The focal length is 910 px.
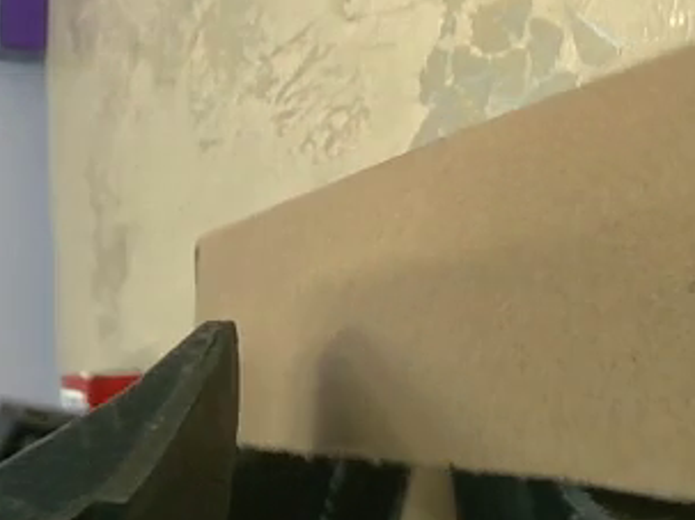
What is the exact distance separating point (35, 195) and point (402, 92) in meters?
0.533

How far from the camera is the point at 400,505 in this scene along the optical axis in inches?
9.54

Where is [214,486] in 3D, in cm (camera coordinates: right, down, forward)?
(-1.8, 3.0, 12.2)

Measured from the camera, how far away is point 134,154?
564 mm

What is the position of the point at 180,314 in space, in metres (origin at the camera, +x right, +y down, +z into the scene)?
(-0.093, 0.030, 0.501)

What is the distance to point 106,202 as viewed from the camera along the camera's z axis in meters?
0.615

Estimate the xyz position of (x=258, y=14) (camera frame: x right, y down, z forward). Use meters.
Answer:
(-0.042, -0.115, 0.421)

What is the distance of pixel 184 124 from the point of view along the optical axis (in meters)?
0.496

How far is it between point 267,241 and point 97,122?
0.481m

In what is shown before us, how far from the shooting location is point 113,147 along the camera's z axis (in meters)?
0.601

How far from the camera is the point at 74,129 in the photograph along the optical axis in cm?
68.5

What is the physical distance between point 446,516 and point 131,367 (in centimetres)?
31.4

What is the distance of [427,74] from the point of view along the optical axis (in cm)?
31.1

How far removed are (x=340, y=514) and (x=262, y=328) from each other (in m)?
0.074

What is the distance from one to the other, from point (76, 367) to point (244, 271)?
51.3 cm

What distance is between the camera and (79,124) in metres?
0.673

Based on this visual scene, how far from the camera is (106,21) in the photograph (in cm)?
61.8

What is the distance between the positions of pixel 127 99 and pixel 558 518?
21.37 inches
